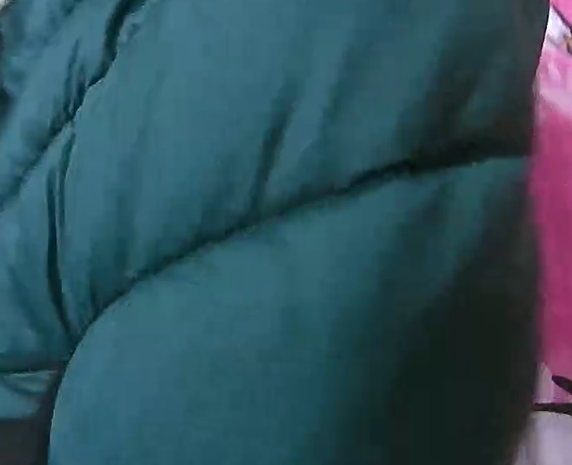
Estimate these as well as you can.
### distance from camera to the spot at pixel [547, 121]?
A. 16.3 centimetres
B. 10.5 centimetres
A

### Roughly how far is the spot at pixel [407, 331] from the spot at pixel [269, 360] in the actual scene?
1.8 centimetres

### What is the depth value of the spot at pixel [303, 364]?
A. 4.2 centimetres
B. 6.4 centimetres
B

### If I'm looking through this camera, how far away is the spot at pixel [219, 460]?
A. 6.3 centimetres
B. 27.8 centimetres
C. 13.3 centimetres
A

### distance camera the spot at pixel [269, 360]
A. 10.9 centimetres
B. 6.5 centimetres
B

